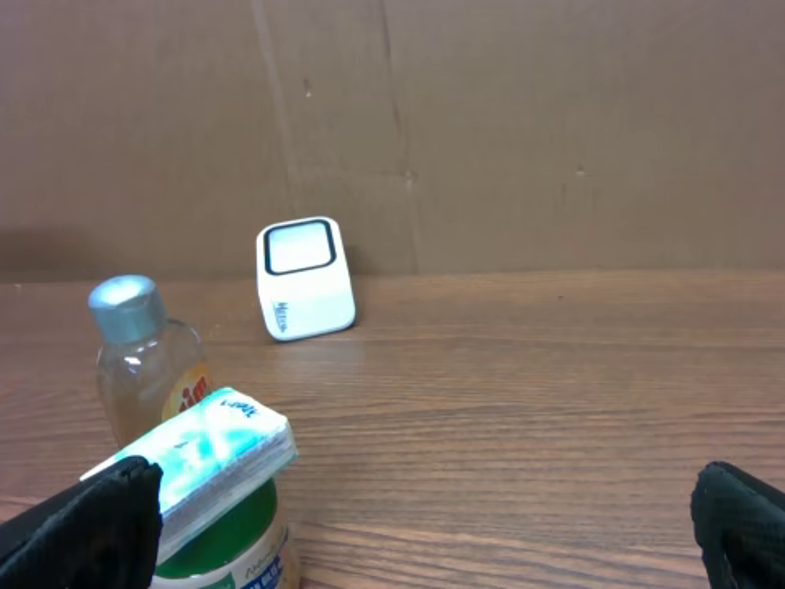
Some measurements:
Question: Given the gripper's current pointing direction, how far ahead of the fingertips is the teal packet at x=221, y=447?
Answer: about 4.2 inches

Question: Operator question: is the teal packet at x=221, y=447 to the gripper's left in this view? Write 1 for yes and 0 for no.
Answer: 1

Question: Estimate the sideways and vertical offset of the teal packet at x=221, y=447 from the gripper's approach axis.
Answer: 3.7 inches to the left / 3.3 inches down

